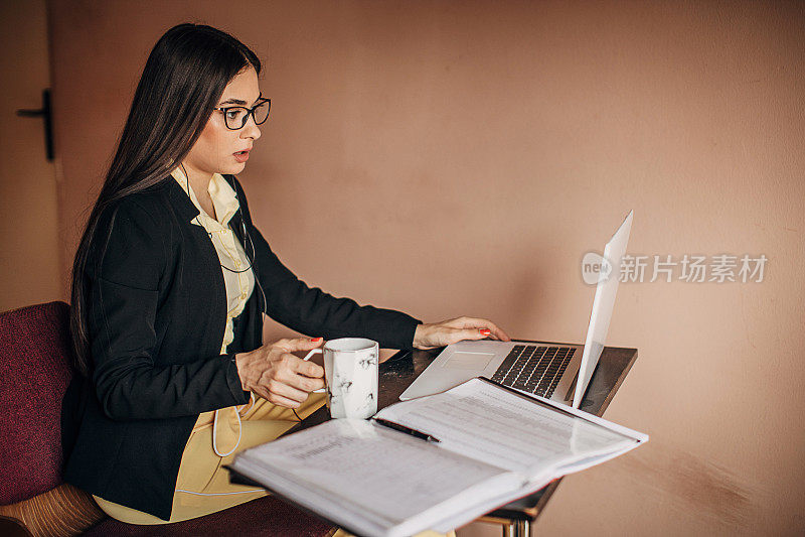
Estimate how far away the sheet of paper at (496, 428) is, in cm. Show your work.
Opposite edges: (376, 415), (647, 438)
Real size parallel to the image plane ≈ 38.3 cm
Size in the image = √((647 − 376)² + (438 − 415)²) = 272 px
Focal length ≈ 660 px
Distance = focal length × real size ÷ size in the image = 660 × 38.3 ÷ 272 = 92.9 cm
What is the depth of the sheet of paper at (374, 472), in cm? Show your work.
Opposite edges: (231, 466), (517, 483)
Real size parallel to the image plane ≈ 34.8 cm
Size in the image = √((517 − 231)² + (483 − 466)²) = 287 px
Distance = focal length × real size ÷ size in the image = 660 × 34.8 ÷ 287 = 80.0 cm
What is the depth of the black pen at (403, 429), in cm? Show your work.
Opposite edges: (374, 419), (439, 442)
Real size parallel to the image plane ≈ 9.6 cm
Size in the image = √((439 − 374)² + (442 − 419)²) = 69 px
Distance = focal length × real size ÷ size in the image = 660 × 9.6 ÷ 69 = 91.8 cm
